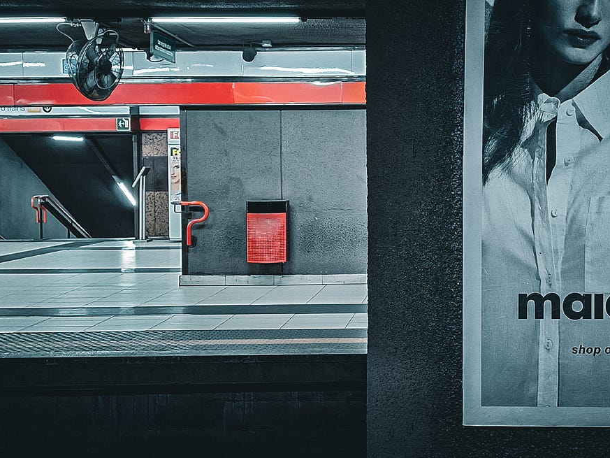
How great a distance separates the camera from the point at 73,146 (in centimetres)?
1681

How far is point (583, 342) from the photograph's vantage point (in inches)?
74.6

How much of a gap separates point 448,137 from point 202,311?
10.9 ft

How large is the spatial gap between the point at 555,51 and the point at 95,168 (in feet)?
55.0

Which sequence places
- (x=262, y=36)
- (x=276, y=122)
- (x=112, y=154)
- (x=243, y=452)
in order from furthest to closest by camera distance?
(x=112, y=154) → (x=262, y=36) → (x=276, y=122) → (x=243, y=452)

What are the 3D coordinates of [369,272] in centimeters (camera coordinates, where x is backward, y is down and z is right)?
(-200, 12, 17)

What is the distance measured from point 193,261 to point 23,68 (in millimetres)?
6235

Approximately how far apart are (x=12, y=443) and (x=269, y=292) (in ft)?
10.4

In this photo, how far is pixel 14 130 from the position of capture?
1236cm

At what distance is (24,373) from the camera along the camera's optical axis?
131 inches

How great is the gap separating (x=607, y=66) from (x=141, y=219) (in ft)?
37.1

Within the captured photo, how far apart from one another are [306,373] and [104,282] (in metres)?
3.91

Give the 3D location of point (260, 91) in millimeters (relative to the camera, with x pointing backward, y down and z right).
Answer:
(-11360, -2084, -679)

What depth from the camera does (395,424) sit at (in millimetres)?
2003

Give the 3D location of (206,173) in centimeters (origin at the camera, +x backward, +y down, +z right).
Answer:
(-710, -53, -94)

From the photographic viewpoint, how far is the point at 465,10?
1.87 meters

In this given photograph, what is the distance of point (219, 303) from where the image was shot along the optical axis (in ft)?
18.0

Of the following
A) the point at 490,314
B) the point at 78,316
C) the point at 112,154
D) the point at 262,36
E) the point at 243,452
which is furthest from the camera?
the point at 112,154

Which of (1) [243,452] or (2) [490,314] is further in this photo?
(1) [243,452]

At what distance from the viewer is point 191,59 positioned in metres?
11.5

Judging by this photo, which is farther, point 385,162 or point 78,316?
point 78,316

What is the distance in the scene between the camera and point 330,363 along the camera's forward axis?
3347 mm

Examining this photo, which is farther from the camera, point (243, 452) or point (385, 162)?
point (243, 452)
